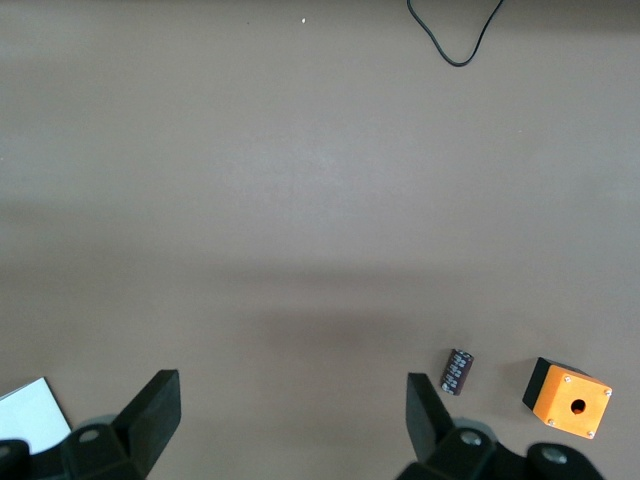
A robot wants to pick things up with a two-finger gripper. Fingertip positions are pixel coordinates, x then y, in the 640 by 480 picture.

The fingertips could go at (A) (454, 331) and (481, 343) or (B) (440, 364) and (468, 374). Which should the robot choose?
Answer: B

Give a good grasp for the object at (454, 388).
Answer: [[436, 362], [472, 377]]

